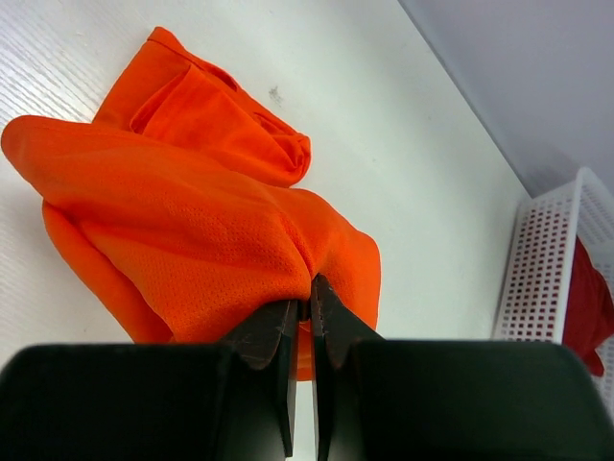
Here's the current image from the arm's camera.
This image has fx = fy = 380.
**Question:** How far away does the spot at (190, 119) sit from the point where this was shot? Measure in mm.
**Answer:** 302

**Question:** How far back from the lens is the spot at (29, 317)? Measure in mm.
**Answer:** 249

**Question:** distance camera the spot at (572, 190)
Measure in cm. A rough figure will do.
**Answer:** 53

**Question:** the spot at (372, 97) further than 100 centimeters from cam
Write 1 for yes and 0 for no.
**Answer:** 0

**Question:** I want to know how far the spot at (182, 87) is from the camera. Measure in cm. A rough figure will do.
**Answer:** 30

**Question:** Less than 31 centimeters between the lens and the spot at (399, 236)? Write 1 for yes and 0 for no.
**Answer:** 0

